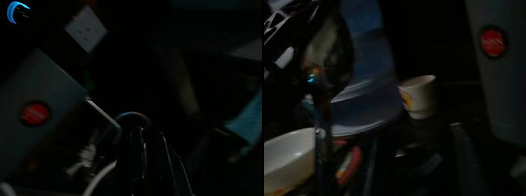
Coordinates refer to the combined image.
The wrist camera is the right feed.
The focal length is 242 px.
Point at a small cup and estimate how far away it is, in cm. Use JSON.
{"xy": [419, 96], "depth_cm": 51.9}
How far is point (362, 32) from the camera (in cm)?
52.1
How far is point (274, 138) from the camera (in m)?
0.442
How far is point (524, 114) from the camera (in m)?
0.338
